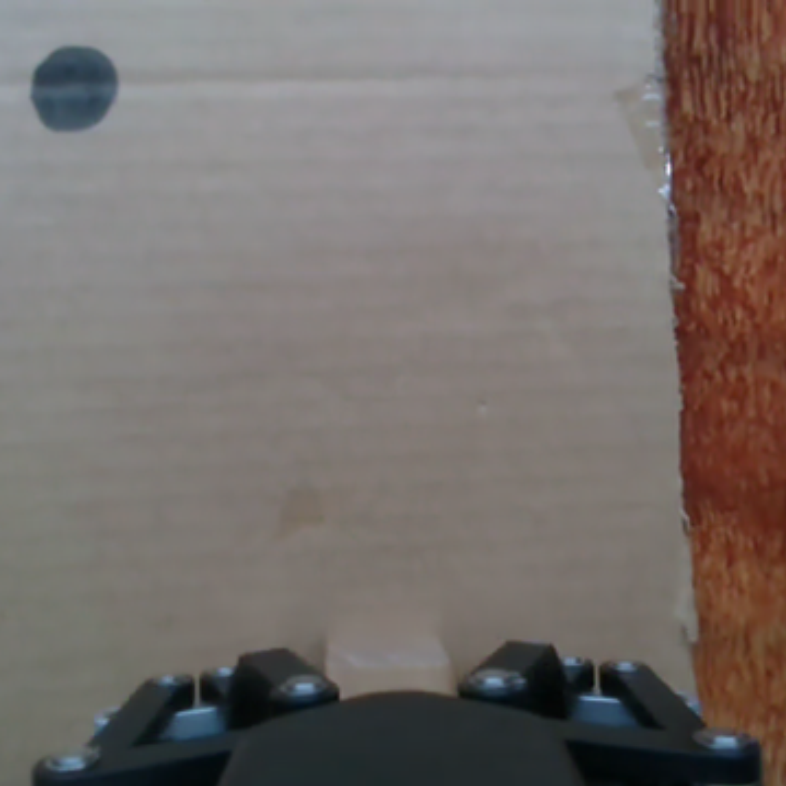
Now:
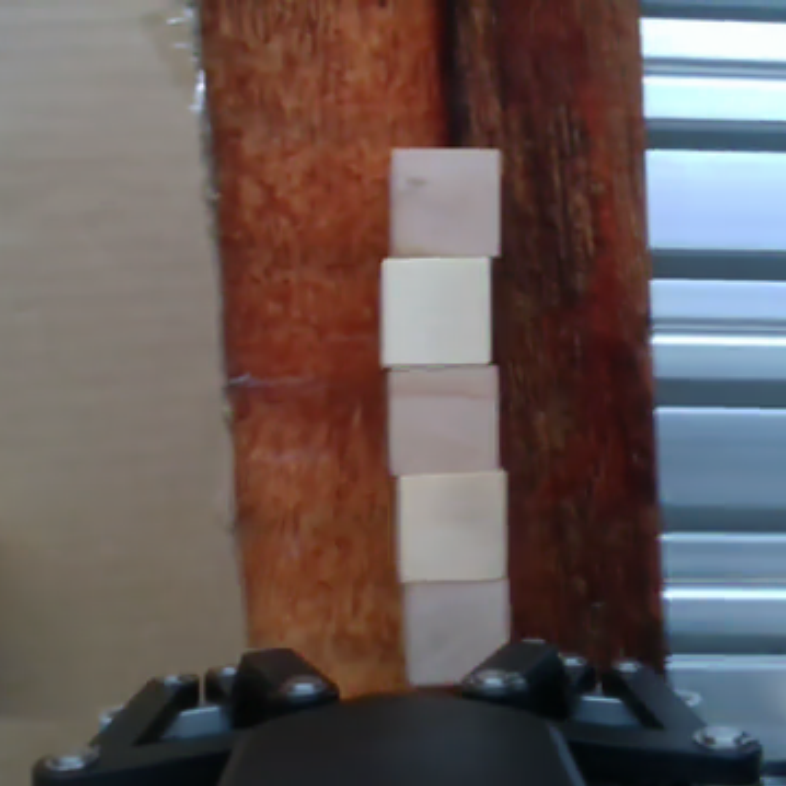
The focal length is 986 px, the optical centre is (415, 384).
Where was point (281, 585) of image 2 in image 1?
[729, 709]
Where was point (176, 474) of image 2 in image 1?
[631, 585]
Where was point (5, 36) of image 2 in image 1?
[474, 113]
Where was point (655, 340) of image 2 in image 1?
out of view
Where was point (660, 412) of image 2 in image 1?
out of view
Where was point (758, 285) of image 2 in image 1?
out of view
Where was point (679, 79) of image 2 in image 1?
out of view
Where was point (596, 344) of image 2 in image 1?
out of view
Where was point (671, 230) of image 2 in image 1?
out of view
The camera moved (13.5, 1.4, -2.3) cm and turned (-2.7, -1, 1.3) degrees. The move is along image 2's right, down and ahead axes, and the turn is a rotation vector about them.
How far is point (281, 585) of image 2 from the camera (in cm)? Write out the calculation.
Match in image 1: (729, 709)
Lens distortion: small
Without the rotation = (729, 709) rotated by (2.7, 1, -1.3) degrees = (750, 653)
Parallax in x = 750 - 281 = 469 px
Pixels from centre = 750 - 415 = 335 px
Depth = (focal length × move right - pixels from centre × move ahead) / parallax = (986 × 13.5 - 335 × (-2.3)) / 469 = (13311 - (-770.5)) / 469 = 14081.5 / 469 = 30.0 cm
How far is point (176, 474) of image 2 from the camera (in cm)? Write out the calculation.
Match in image 1: (631, 585)
Lens distortion: small
Without the rotation = (631, 585) rotated by (2.7, 1, -1.3) degrees = (651, 533)
Parallax in x = 651 - 176 = 475 px
Pixels from centre = 651 - 415 = 236 px
Depth = (focal length × move right - pixels from centre × move ahead) / parallax = (986 × 13.5 - 236 × (-2.3)) / 475 = (13311 - (-542.8)) / 475 = 13853.8 / 475 = 29.2 cm
